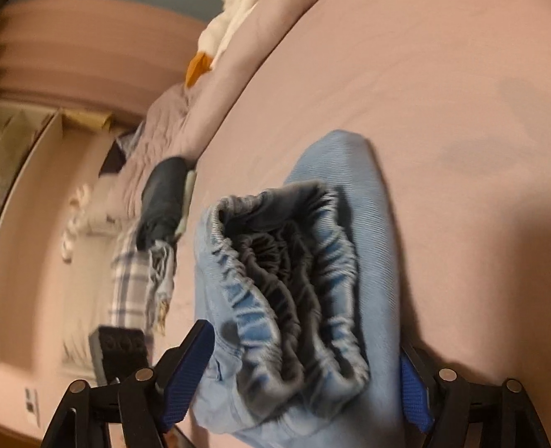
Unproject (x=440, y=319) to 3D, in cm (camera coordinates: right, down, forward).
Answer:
(6.1, 3.4, 7.6)

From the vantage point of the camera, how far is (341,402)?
3.01 inches

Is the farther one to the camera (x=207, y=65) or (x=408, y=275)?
(x=207, y=65)

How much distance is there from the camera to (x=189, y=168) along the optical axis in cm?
64.7

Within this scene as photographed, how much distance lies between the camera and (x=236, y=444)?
0.528ft

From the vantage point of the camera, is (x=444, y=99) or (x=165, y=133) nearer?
(x=444, y=99)

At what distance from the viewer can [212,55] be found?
58.9cm

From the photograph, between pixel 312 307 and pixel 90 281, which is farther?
pixel 90 281

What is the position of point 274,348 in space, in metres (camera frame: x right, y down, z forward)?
(-0.001, 0.043, 0.081)

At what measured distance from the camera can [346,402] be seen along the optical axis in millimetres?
78

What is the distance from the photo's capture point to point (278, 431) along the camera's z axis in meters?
0.089

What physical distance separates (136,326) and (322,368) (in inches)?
29.59

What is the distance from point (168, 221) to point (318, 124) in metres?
0.463

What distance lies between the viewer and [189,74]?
24.31 inches

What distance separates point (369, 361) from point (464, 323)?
0.129 ft

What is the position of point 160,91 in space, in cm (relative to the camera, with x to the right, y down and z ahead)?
(-66.7, -77.0, 121.6)

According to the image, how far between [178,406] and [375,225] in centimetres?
10.3

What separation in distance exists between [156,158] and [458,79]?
1028mm

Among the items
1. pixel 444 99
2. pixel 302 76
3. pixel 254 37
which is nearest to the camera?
pixel 444 99

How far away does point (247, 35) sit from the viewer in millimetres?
371

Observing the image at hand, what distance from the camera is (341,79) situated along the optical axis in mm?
172

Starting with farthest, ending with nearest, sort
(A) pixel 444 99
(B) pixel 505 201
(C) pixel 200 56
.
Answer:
(C) pixel 200 56 > (A) pixel 444 99 > (B) pixel 505 201

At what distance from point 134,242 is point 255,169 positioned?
0.650 m
